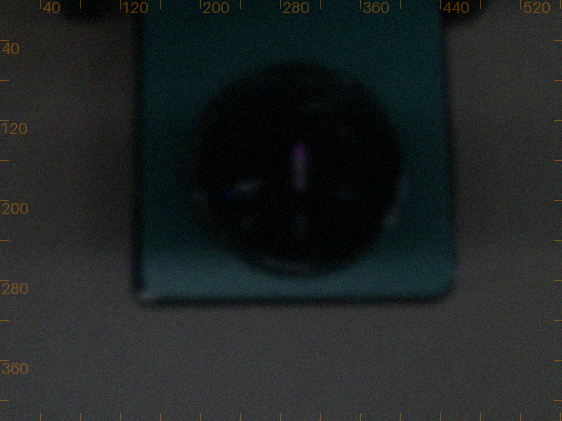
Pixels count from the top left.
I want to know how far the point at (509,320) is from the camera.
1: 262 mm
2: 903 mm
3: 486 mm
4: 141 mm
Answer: 4
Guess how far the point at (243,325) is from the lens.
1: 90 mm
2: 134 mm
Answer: 2
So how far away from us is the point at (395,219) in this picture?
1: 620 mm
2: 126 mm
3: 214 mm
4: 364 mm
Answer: 2
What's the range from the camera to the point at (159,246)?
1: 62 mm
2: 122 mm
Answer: 2
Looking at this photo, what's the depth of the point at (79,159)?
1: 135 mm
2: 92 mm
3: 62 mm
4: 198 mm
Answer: 1
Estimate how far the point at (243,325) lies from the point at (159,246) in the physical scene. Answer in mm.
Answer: 28 mm
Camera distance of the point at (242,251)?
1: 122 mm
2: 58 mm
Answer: 1
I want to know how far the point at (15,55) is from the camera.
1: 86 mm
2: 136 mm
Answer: 2
